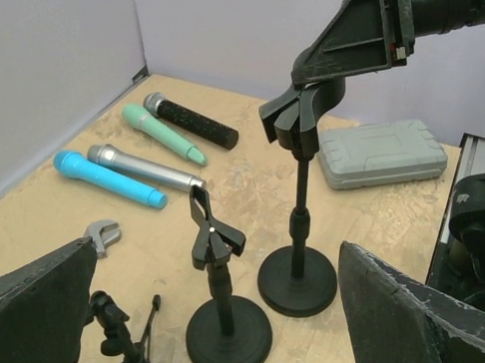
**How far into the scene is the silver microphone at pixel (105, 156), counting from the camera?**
That's 30.3 inches.

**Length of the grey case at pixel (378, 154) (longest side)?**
Maybe 8.0 inches.

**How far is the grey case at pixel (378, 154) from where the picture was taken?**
The camera is 28.1 inches from the grey case at pixel (378, 154).

